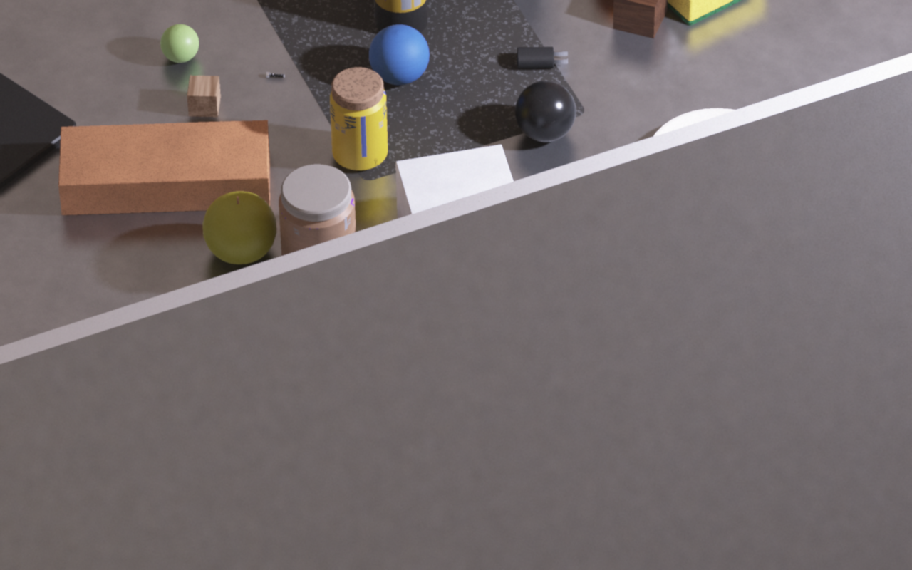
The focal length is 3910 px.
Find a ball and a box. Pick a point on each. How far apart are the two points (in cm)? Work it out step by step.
Ball: at (179, 43), depth: about 434.1 cm
Box: at (161, 166), depth: about 419.4 cm
Difference across the image: about 14.1 cm
Depth difference = 434.1 - 419.4 = 14.7 cm
Total distance = sqrt(difference across the image^2 + depth difference^2) = sqrt(14.1^2 + 14.7^2) = 20.4 cm
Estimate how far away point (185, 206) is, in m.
4.206
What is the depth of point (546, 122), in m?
4.235
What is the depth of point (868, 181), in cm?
378.6
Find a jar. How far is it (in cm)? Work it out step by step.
Location: (315, 207)
Edge pixels: (279, 211), (354, 206)
Apparent size = sqrt((354 - 279)^2 + (211 - 206)^2) = 75 px
Real size: about 7.8 cm
Depth = focal length * real size / apparent size = 3910 * 7.8 / 75 = 406.6 cm
